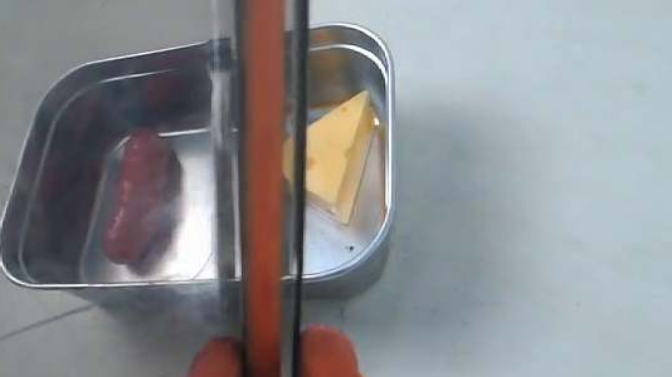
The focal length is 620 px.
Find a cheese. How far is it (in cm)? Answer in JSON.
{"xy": [337, 146], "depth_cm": 33.2}
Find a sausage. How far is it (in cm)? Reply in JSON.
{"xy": [141, 221], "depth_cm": 38.0}
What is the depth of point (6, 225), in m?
0.347
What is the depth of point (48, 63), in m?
0.494
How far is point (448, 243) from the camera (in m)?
0.325
